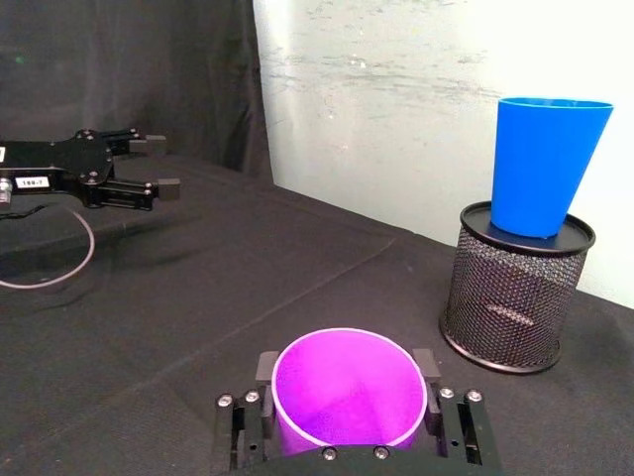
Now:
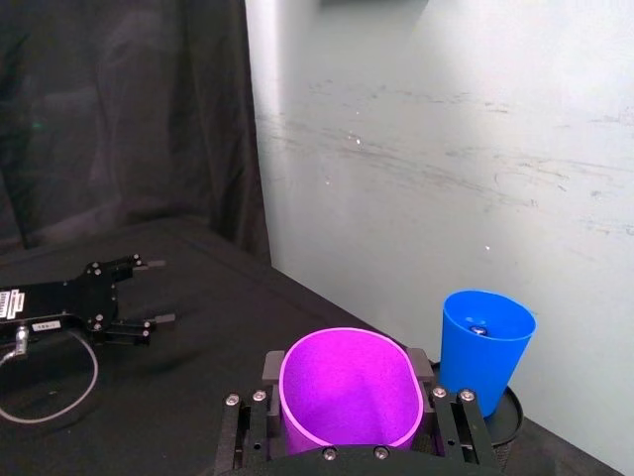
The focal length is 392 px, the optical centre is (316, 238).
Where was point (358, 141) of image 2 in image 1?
[362, 64]
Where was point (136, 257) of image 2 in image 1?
[133, 131]
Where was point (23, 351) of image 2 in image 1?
[5, 200]
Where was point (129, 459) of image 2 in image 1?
[130, 328]
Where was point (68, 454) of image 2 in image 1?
[64, 326]
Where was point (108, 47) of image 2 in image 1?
out of view
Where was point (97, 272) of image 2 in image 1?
[89, 137]
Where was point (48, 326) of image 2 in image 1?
[34, 183]
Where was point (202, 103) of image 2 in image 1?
[198, 29]
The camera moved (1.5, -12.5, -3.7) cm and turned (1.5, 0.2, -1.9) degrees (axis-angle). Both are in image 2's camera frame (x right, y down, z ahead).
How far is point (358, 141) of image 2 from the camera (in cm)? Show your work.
Match in image 1: (362, 64)
Lens distortion: small
Corrected for the turn = (362, 64) rotated by (-1.5, -0.2, 1.9) degrees = (366, 78)
Shift in y = 78 - 141 = -63 px
Pixels from centre = 78 - 238 = -160 px
Depth = (focal length × move down - pixels from centre × move ahead) / shift = (392 × (-12.5) - (-160) × (-3.7)) / (-63) = (-4900 - 592) / (-63) = -5492 / (-63) = 87.2 cm
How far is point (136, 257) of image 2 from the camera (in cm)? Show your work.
Match in image 1: (133, 131)
Lens distortion: small
Corrected for the turn = (133, 131) rotated by (-1.5, -0.2, 1.9) degrees = (136, 136)
Shift in y = 136 - 257 = -121 px
Pixels from centre = 136 - 238 = -102 px
Depth = (focal length × move down - pixels from centre × move ahead) / shift = (392 × (-12.5) - (-102) × (-3.7)) / (-121) = (-4900 - 377.4) / (-121) = -5277.4 / (-121) = 43.6 cm
